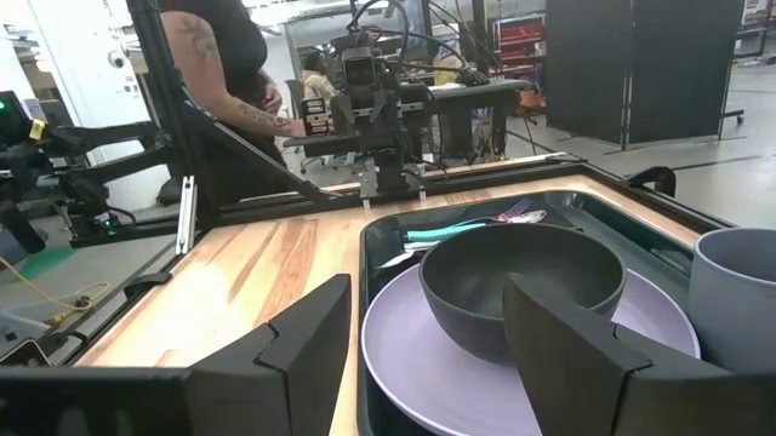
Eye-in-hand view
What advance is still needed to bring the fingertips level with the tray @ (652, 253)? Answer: About 310 mm.
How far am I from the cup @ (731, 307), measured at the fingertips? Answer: That's about 273 mm.
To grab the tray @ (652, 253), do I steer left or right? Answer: Confirmed: right.
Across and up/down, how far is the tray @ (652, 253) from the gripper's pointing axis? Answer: It's 289 mm right and 137 mm down.
